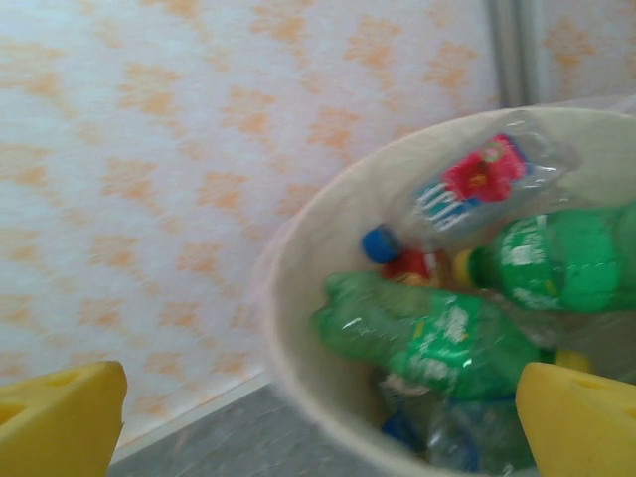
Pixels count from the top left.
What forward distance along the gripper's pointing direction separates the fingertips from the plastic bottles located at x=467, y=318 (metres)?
About 0.115 m along the axis.
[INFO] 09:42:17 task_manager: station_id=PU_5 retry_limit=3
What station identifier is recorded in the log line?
The recorded station identifier is PU_5.
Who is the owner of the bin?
The owner of the bin cannot be determined from the photo.
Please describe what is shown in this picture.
The picture shows a pale, rounded bin holding several plastic bottles, beside a white wall with an orange floral pattern, with two yellow gripper fingers at the lower edges.
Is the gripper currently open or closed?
The gripper is open.
